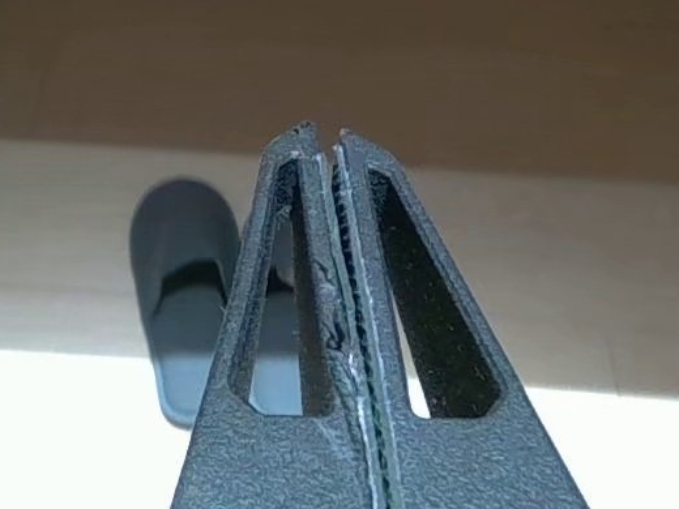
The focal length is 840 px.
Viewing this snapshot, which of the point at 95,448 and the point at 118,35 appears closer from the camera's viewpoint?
the point at 95,448

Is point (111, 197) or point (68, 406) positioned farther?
point (111, 197)

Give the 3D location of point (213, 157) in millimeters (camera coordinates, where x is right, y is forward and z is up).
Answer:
(-143, 934, 111)

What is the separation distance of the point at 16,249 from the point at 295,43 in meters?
0.437

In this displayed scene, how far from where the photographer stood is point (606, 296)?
2.914 feet

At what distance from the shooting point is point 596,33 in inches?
44.34

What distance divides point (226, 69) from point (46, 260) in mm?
332

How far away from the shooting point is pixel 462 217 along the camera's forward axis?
925 mm

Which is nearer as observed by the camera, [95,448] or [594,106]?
[95,448]

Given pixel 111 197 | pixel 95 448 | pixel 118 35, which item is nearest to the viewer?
pixel 95 448

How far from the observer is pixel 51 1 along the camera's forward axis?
1.046 m

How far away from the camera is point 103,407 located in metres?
0.757

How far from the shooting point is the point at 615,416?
81.4cm

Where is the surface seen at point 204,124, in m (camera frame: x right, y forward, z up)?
(-0.158, 0.957, 0.151)

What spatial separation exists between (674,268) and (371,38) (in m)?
0.452

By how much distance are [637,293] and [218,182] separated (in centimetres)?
45.2

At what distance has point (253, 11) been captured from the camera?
42.49 inches

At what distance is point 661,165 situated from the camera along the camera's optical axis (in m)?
1.001

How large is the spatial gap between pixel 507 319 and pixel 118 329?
38.2 cm

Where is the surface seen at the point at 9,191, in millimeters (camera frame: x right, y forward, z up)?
(-355, 874, 68)

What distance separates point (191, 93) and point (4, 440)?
45.4 centimetres

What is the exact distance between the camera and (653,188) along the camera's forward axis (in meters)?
0.979

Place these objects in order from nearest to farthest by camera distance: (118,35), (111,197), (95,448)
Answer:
(95,448) → (111,197) → (118,35)
